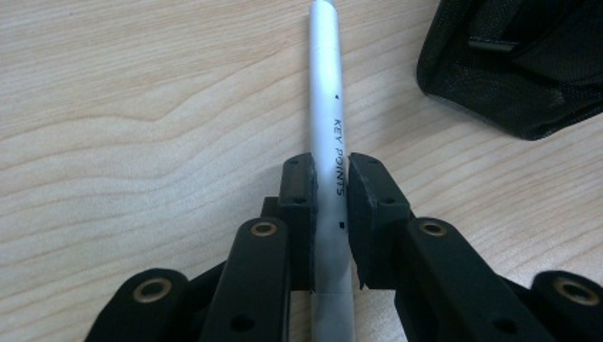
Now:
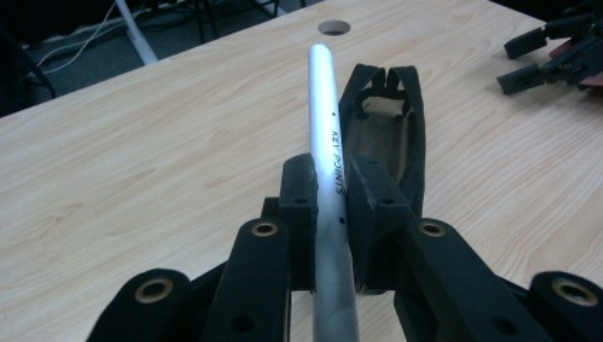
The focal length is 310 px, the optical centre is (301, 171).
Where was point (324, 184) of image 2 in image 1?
moved
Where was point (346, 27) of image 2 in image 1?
out of view
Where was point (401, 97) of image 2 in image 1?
out of view
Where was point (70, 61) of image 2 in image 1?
out of view
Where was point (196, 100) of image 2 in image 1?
out of view
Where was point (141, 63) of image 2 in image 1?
out of view
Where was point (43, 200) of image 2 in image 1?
out of view
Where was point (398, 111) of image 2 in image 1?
out of view
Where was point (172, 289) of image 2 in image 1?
on the gripper
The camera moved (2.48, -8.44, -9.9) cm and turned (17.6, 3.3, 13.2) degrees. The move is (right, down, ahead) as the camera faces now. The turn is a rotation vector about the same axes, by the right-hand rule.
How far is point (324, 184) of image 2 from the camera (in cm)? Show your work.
In image 1: it moved, so can't triangulate
Estimated depth ≈ 11.0 cm
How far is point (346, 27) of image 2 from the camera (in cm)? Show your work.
In image 1: out of view, so can't triangulate
Estimated depth ≈ 47.6 cm
